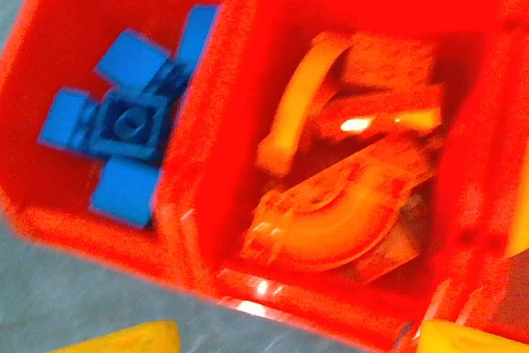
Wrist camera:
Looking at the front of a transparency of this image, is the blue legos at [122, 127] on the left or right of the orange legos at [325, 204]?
Left.
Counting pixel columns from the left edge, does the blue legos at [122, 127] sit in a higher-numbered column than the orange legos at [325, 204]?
No.
